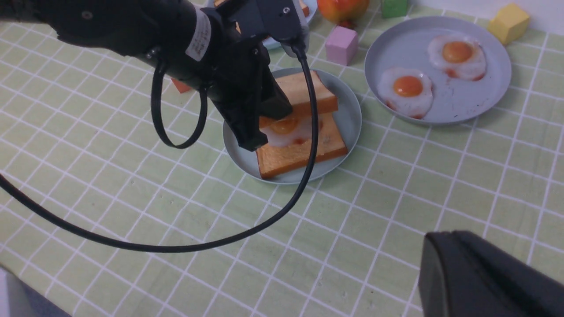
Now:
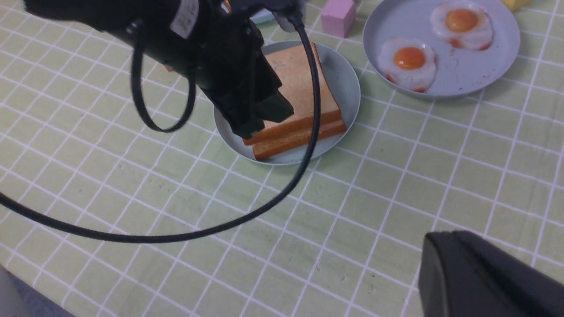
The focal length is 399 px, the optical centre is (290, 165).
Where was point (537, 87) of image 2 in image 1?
[527, 117]
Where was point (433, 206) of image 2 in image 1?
[430, 226]
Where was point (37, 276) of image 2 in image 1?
[49, 286]
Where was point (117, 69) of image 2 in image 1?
[131, 89]
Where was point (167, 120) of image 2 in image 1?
[178, 138]
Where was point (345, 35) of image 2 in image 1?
[348, 63]
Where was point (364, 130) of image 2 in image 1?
[364, 153]
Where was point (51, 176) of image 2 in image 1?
[65, 190]
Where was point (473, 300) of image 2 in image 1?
on the gripper
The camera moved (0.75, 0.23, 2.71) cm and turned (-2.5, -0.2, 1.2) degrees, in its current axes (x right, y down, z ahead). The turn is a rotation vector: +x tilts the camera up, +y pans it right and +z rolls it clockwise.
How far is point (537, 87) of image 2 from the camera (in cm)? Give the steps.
Same point in image 1: (527, 117)
Lens distortion: small
Corrected for the turn = (527, 117) rotated by (2.5, 0.2, -1.2) degrees = (529, 94)
Parallax in x = 529 - 537 = -8 px, too small to triangulate
Depth by eye ≈ 47.0 cm
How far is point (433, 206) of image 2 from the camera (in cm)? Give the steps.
Same point in image 1: (430, 226)
Lens distortion: small
Corrected for the turn = (430, 226) rotated by (2.5, 0.2, -1.2) degrees = (432, 205)
Parallax in x = 432 - 433 = -1 px, too small to triangulate
Depth by eye ≈ 42.9 cm
